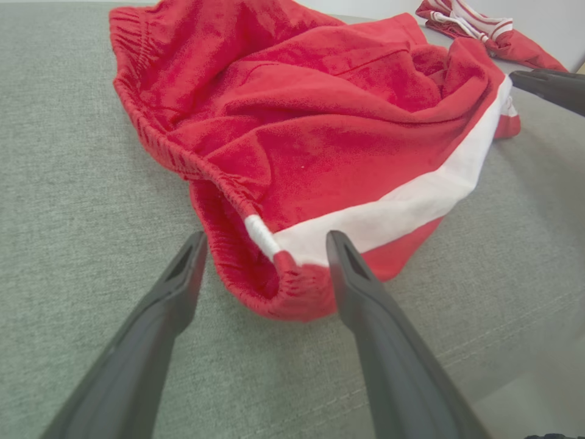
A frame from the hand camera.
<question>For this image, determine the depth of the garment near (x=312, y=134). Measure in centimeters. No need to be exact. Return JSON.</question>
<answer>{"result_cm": 16}</answer>
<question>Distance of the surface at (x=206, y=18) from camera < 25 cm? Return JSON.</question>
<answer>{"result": true}</answer>
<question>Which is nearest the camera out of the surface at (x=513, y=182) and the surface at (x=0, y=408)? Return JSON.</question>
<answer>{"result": "surface at (x=0, y=408)"}</answer>
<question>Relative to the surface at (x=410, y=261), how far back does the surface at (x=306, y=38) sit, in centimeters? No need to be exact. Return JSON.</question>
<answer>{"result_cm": 4}</answer>
